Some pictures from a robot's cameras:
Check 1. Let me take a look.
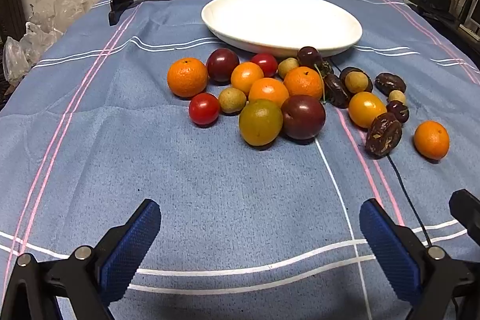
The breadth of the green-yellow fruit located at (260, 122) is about 3.6 centimeters.
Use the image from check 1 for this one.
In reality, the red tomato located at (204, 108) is 3.0 centimeters wide.
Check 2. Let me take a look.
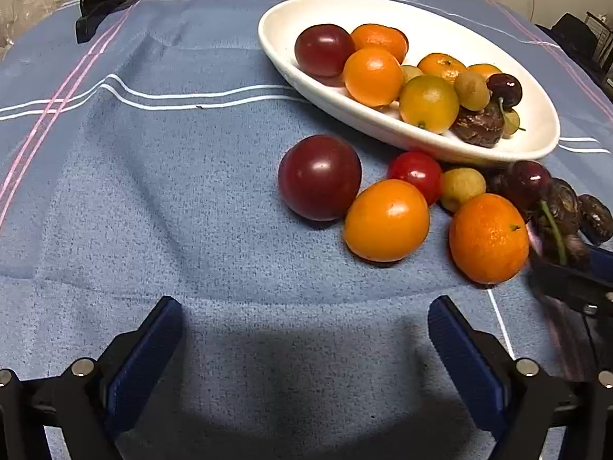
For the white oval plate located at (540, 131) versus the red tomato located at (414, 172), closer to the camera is the red tomato.
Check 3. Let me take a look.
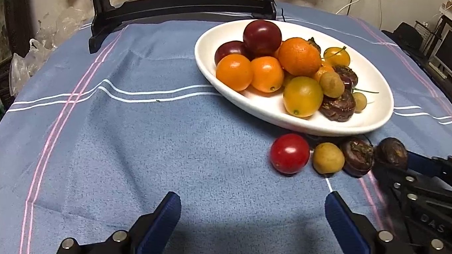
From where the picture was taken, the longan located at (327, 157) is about 15.4 centimeters away.
